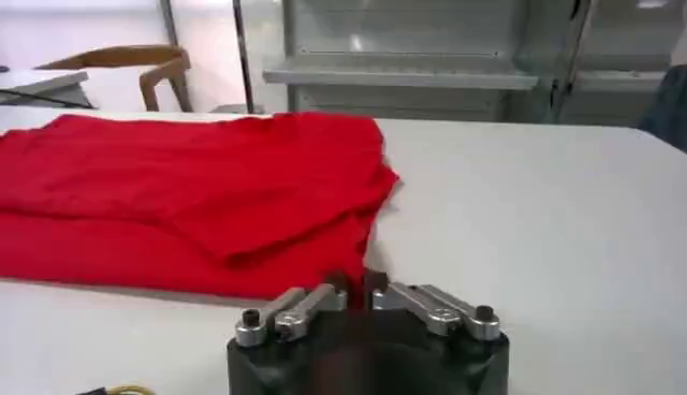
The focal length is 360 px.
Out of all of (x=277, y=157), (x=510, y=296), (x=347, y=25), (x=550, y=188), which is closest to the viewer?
(x=510, y=296)

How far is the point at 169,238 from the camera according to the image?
27.6 centimetres

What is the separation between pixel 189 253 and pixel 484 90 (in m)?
1.440

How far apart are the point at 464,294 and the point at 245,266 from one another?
0.488 feet

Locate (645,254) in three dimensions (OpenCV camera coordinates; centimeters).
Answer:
(21.8, 3.7, 25.7)

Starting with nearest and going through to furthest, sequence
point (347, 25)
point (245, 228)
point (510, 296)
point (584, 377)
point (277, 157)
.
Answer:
point (584, 377), point (510, 296), point (245, 228), point (277, 157), point (347, 25)

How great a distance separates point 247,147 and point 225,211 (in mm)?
157

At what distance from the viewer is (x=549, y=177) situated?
1.202 feet

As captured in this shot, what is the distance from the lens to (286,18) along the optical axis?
4.724 ft

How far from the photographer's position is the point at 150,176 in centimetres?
36.7

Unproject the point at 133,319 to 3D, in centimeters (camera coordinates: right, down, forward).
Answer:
(-12.8, 6.9, 21.1)

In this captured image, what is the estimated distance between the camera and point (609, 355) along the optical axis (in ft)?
0.609

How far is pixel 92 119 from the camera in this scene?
1.749ft

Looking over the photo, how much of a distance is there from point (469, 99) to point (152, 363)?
4.942 feet

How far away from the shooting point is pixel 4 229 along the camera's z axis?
0.286 metres

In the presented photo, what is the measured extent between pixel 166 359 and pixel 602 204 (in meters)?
0.361

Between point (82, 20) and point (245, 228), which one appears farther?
point (82, 20)

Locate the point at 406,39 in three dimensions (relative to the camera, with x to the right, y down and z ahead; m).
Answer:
(0.234, -0.660, 1.417)

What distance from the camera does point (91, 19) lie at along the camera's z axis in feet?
6.047

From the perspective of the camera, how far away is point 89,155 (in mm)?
421

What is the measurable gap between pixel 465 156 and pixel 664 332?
257 millimetres

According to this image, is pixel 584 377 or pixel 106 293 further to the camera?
pixel 106 293

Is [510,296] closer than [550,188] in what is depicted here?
Yes
